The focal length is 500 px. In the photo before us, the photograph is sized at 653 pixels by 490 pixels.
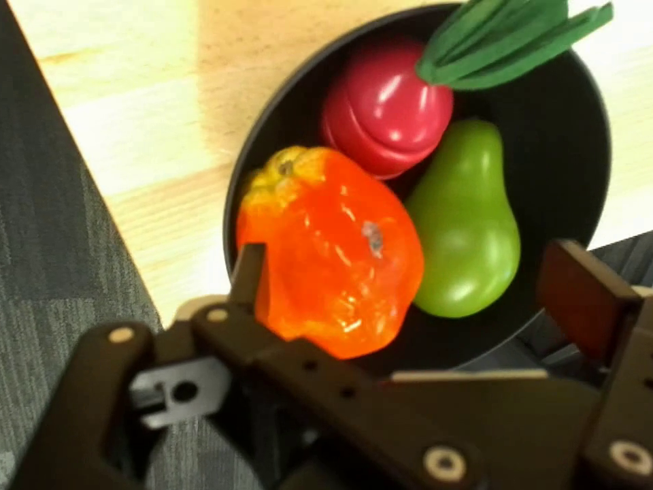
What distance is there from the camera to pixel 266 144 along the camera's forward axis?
224mm

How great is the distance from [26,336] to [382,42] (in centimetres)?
113.9

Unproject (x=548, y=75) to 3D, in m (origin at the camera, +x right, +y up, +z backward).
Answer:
(0.097, 0.074, -0.218)

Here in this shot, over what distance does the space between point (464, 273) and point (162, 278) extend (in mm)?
155

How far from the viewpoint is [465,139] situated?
9.55 inches

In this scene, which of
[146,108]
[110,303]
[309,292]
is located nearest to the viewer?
[309,292]

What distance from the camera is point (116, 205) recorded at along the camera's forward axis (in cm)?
24.3

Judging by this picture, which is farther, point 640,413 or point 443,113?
point 443,113

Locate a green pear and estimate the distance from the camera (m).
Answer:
(469, 231), 0.235 m

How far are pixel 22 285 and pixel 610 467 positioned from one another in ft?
3.828

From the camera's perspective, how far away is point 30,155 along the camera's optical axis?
92.2 cm

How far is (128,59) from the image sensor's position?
21.7cm

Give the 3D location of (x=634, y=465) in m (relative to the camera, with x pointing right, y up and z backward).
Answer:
(0.041, -0.030, -0.067)

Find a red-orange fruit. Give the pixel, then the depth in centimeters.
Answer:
(335, 252), 17.4 centimeters

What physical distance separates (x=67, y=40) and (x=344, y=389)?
0.660ft

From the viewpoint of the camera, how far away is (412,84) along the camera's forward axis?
0.194 meters

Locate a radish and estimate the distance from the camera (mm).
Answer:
(394, 102), 196 mm

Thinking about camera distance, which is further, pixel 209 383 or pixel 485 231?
pixel 485 231

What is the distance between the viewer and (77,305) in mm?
1067

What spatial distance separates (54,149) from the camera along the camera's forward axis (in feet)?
3.034
